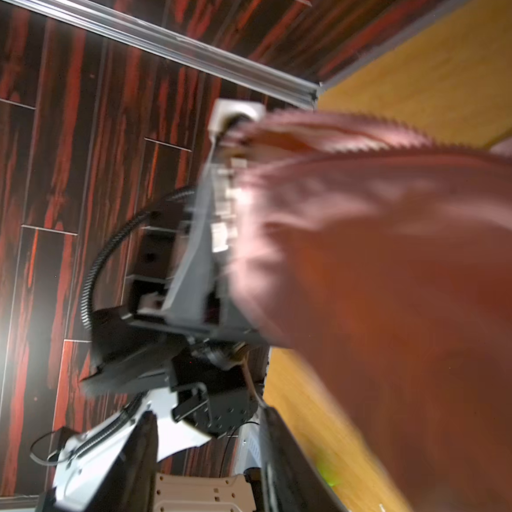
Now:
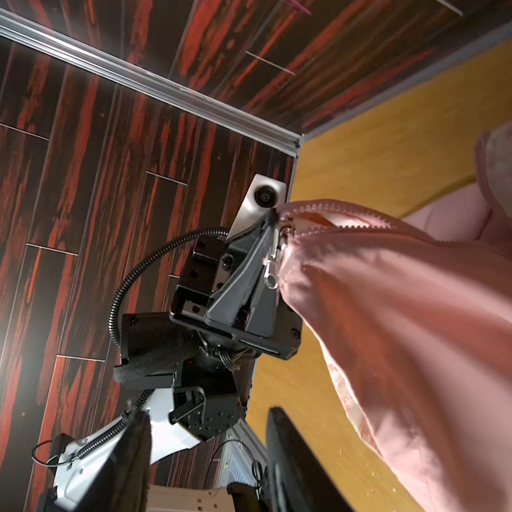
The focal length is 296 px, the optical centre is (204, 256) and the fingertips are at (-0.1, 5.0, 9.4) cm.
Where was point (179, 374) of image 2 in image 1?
[172, 373]
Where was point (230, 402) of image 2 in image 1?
[239, 397]
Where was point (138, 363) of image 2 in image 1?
[113, 371]
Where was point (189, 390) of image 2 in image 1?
[191, 386]
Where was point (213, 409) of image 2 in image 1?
[220, 406]
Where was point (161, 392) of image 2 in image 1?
[156, 393]
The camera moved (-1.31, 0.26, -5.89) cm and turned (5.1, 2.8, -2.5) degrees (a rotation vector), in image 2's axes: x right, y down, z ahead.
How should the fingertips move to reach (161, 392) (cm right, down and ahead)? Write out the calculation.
In image 1: (156, 393)
Lens distortion: small
With the camera's turn undone = (156, 393) rotated by (-5.1, -2.8, 2.5) degrees = (131, 425)
Disparity in y = 425 − 392 = 33 px
Pixels from centre = 425 − 256 = 169 px
Depth = (focal length × move down − pixels from centre × move ahead) / disparity = (296 × 0.26 − 169 × (-5.89)) / 33 = (76.96 − (-995.41)) / 33 = 1072.37 / 33 = 32.5 cm
Right of the camera ≈ -4.7 cm
Down from the camera ≈ 14.1 cm
From the fingertips = (right, down, depth) − fingertips = (-4.7, 14.1, 32.5) − (-0.1, 5.0, 9.4) = (-4.6, 9.1, 23.1) cm
Between the fingers? no
